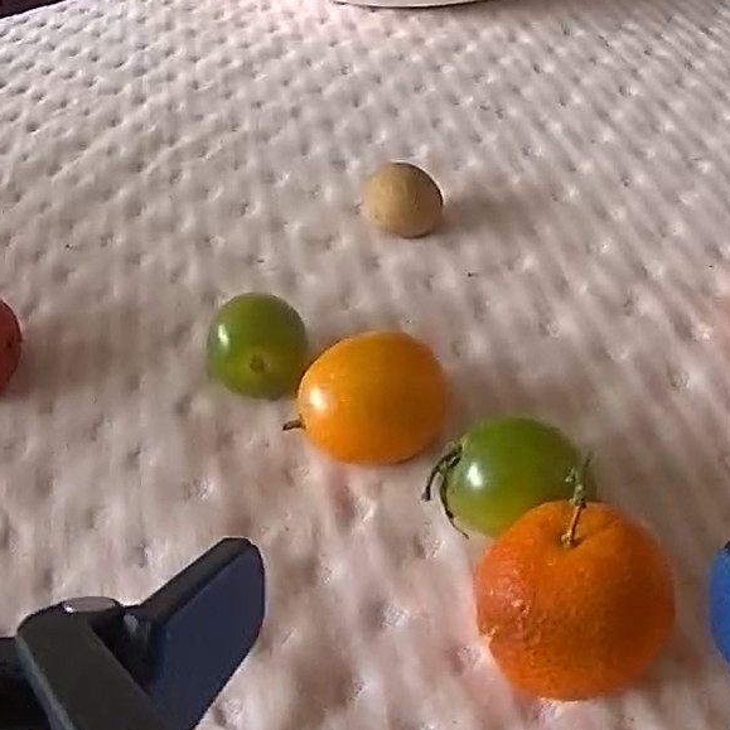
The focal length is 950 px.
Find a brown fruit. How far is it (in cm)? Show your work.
Position in the image: (401, 201)
Edge pixels: (361, 201), (444, 201)
Apparent span = 444 − 361 = 83 px
Actual span ≈ 2.5 cm
Depth = focal length × actual span / apparent span = 950 × 2.5 / 83 = 28.6 cm
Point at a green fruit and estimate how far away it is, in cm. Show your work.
Position in the image: (256, 343)
Edge pixels: (238, 395), (279, 298)
Apparent span = √((279 − 238)² + (395 − 298)²) = 105 px
Actual span ≈ 2.7 cm
Depth = focal length × actual span / apparent span = 950 × 2.7 / 105 = 24.4 cm
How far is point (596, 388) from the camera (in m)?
0.239
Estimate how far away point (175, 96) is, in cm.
37.3
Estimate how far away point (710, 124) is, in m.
0.337
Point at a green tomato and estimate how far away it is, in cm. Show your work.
Position in the image: (512, 475)
Edge pixels: (439, 500), (575, 445)
Apparent span = √((575 − 439)² + (500 − 445)²) = 147 px
Actual span ≈ 3.1 cm
Depth = focal length × actual span / apparent span = 950 × 3.1 / 147 = 20.0 cm
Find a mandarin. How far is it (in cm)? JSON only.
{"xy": [575, 602], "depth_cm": 16.3}
